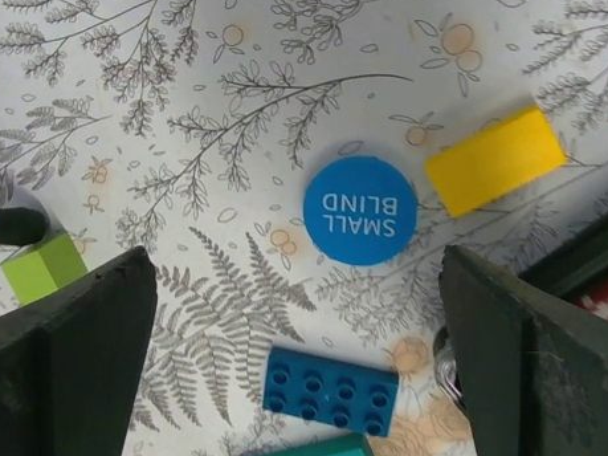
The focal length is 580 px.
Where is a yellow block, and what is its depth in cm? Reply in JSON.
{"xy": [511, 151], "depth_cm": 22.6}
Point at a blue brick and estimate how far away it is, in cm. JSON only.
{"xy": [325, 390], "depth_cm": 27.6}
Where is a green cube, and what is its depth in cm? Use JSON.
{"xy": [44, 268], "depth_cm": 26.9}
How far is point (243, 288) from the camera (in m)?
0.280
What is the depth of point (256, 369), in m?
0.292
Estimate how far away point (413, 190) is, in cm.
25.1
